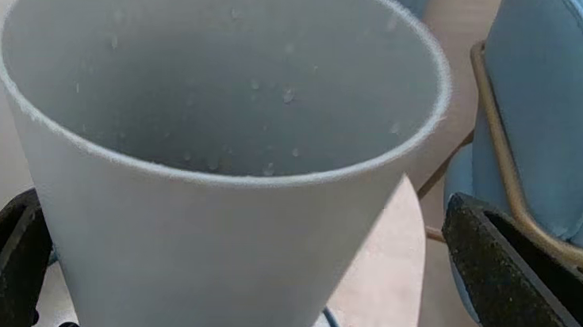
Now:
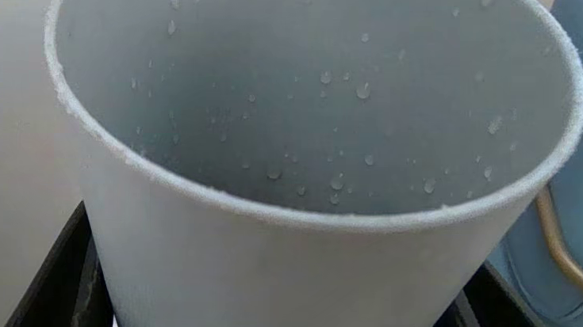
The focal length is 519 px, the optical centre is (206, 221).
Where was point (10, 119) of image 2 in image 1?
out of view
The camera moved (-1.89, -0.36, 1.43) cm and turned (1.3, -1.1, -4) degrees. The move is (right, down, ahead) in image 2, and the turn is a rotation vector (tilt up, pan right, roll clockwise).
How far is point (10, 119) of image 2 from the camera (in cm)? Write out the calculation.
Match in image 1: out of view, so can't triangulate
Depth by eye ≈ 10.1 cm
